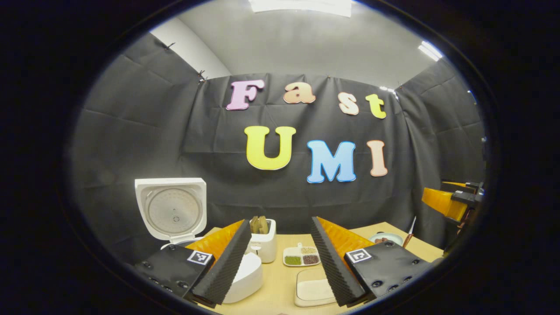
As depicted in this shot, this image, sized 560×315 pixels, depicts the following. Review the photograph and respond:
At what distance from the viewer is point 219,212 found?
0.91m

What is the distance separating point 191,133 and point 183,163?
30.3 cm

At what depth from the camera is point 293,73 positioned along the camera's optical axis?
112.3cm

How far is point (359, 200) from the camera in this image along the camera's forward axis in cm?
90.8

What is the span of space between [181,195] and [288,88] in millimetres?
1155

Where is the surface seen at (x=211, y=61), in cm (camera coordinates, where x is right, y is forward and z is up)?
(-139.4, 191.9, 224.4)

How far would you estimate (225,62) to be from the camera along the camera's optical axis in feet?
7.48

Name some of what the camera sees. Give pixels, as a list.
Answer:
- rice tray (313, 292)

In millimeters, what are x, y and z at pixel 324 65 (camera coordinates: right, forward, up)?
(871, 2048, 2060)

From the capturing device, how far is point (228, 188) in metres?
0.94

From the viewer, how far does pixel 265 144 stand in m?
0.99

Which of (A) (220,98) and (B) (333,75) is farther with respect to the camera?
(B) (333,75)

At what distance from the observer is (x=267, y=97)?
42.08 inches

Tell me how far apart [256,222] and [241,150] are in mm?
589

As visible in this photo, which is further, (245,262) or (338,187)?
(338,187)

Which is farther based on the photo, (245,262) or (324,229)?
(245,262)

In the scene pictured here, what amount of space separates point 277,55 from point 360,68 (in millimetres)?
1629

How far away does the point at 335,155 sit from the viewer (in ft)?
3.17
